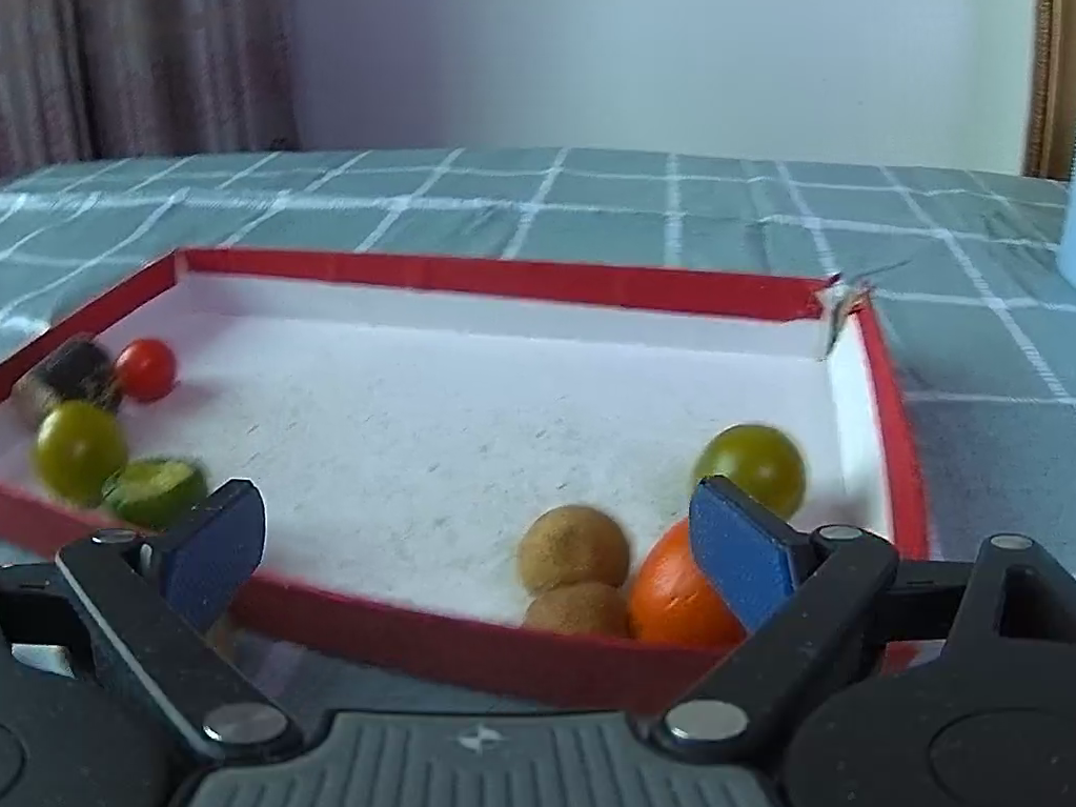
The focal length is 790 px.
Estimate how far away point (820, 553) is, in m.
0.09
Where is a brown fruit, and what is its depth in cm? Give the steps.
Pixel: (570, 545)
Endpoints: (517, 552), (627, 542)
Size in pixels = √((627 - 517)² + (552 - 542)²) = 110 px
Physical size ≈ 2.8 cm
Depth = focal length · physical size / size in pixels = 790 · 2.8 / 110 = 20.1 cm
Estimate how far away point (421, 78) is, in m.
1.27
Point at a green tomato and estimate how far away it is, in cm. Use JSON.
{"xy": [757, 459], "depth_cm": 19.9}
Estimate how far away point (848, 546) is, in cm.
8.6
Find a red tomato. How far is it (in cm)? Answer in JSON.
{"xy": [144, 364], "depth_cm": 29.8}
